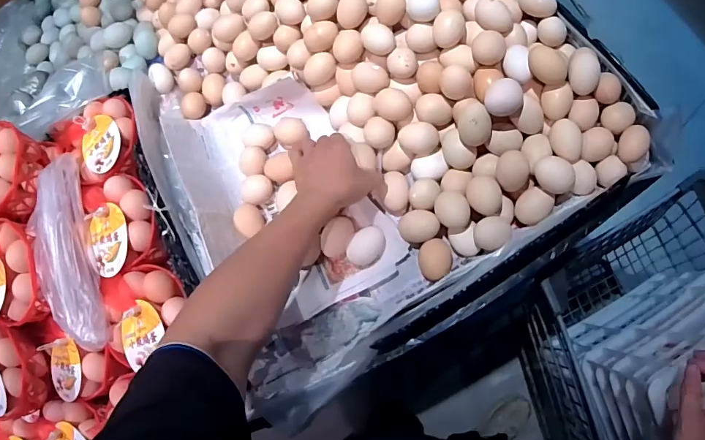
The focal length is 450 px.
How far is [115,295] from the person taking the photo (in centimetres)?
52.0

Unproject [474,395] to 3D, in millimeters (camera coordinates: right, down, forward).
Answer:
(349, 533, 1226)

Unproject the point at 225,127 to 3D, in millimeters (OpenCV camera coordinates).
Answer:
(-201, -141, 677)

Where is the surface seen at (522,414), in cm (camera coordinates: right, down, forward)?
(47.6, 58.8, 115.6)

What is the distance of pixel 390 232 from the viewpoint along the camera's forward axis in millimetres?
580

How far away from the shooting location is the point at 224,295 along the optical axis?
0.369 metres

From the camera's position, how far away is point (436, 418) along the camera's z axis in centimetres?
122.8

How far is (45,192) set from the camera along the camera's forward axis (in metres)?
0.503

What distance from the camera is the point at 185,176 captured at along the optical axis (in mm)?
600

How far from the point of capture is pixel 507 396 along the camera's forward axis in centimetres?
119.1

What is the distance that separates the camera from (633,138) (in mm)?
477

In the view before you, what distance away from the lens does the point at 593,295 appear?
839mm
